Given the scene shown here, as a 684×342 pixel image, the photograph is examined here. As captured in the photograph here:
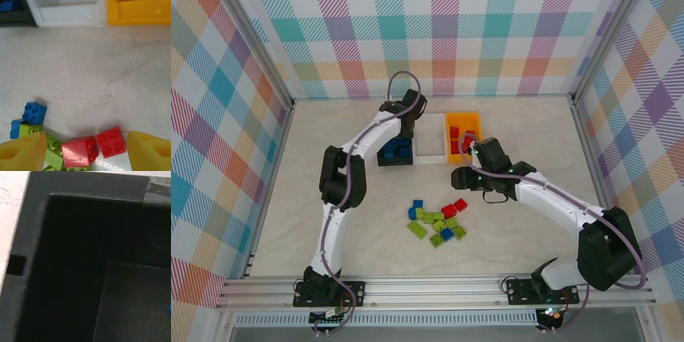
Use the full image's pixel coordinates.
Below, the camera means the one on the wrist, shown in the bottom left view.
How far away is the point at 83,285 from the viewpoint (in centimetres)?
16.0

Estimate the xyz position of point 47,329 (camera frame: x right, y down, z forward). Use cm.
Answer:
(-1.5, 2.8, 13.2)

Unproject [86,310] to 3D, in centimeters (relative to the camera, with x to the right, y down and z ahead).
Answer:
(0.1, 2.6, 16.6)

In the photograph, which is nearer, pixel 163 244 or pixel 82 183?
pixel 82 183

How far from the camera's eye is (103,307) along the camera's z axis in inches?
7.07

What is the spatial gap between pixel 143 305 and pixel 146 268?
19 millimetres

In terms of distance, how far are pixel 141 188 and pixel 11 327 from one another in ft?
0.200

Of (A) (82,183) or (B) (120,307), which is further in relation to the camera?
(B) (120,307)

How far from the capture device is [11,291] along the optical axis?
4.61 inches

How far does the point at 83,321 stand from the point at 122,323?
2.3 centimetres

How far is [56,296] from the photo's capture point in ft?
0.447

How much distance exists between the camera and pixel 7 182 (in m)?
0.227

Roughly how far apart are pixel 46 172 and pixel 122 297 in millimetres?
79

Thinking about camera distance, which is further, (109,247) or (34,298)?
(109,247)

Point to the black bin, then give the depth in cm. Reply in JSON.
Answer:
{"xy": [26, 271], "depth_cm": 11.7}

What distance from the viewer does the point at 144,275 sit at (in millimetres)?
177

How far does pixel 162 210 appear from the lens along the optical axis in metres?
0.111

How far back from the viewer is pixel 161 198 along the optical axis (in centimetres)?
10.8
